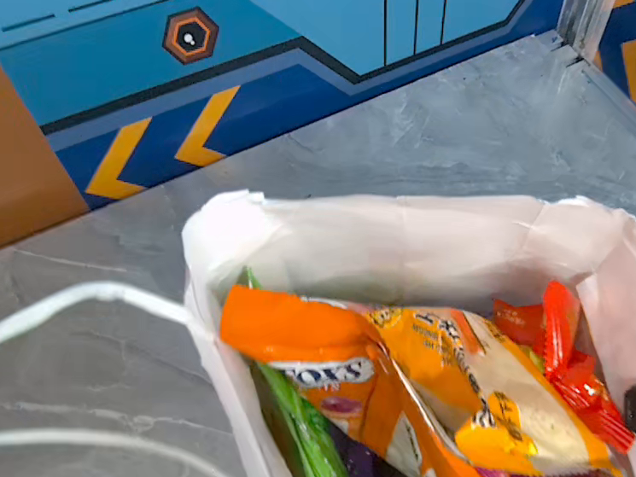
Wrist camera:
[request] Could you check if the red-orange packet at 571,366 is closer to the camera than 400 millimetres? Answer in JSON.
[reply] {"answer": true}
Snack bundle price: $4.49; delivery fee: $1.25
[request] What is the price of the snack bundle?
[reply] $4.49
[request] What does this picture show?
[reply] A white paper bag filled with colourful snack and sweet packets sits on a grey marbled surface, next to a blue panel with yellow chevrons.
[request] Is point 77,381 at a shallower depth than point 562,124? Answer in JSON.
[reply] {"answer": true}
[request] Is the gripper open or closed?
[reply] Can't tell; no gripper is clearly visible.
